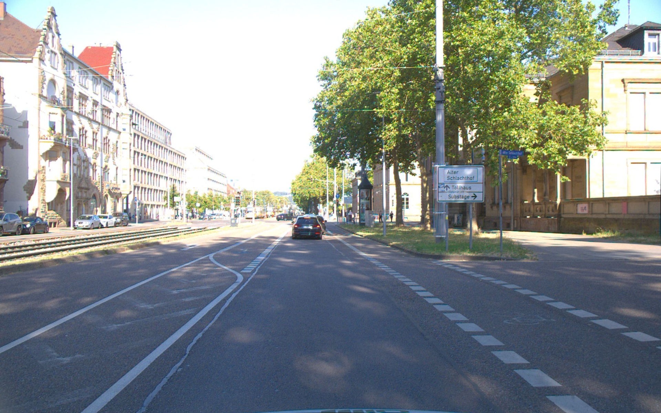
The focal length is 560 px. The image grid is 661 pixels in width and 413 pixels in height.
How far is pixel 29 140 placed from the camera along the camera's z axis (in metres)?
54.4

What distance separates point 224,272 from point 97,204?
6434 cm

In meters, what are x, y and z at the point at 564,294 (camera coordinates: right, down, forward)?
(3.92, 1.49, 9.55)

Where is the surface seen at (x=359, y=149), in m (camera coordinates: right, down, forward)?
(2.06, -4.45, 48.24)

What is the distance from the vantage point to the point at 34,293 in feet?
31.8

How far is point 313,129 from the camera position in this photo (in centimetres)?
5274

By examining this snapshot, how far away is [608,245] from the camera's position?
62.4 ft

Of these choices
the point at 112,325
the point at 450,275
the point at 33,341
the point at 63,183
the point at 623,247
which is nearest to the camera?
the point at 33,341

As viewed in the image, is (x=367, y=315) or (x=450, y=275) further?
(x=450, y=275)

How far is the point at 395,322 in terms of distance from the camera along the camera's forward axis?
7331 millimetres

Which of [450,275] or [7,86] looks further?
[7,86]

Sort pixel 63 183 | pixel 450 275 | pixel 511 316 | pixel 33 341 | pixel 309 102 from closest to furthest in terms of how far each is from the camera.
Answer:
pixel 33 341
pixel 511 316
pixel 450 275
pixel 309 102
pixel 63 183

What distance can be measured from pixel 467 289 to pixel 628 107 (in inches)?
1048

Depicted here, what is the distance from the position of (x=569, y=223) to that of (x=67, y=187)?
50.0 meters

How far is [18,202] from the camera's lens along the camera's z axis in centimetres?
5430

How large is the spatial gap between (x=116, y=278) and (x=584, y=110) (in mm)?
24727

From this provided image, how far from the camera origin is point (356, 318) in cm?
760

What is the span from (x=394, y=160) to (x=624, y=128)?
71.7ft

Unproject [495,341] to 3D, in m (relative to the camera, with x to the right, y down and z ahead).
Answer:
(1.80, 1.49, 6.29)

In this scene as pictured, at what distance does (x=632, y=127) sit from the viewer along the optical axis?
105 ft

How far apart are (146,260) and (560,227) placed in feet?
76.7

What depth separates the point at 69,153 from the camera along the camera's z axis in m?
59.1

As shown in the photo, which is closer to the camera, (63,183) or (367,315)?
(367,315)
